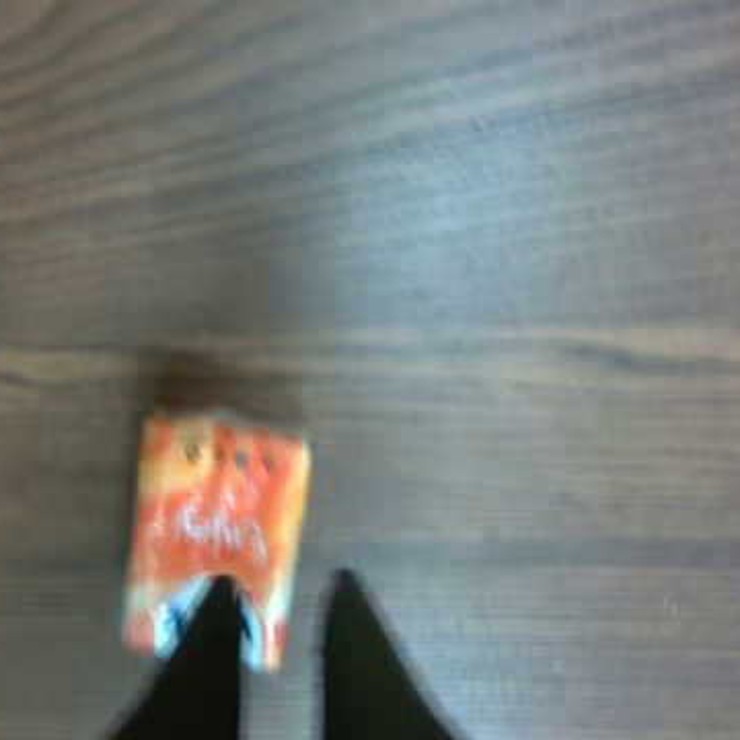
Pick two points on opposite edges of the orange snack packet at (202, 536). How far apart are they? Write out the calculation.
True size ≈ 5.0 cm
Opposite edges: (133, 526), (296, 550)
Size in pixels = √((296 - 133)² + (550 - 526)²) = 165 px
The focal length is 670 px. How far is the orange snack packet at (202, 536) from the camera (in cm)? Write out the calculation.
Depth = focal length · true size / size in pixels = 670 · 5.0 / 165 = 20.3 cm
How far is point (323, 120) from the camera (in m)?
0.209
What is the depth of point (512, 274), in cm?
21.2
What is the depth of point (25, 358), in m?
0.224
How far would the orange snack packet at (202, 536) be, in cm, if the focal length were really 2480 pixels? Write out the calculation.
Depth = focal length · true size / size in pixels = 2480 · 5.0 / 165 = 75.2 cm
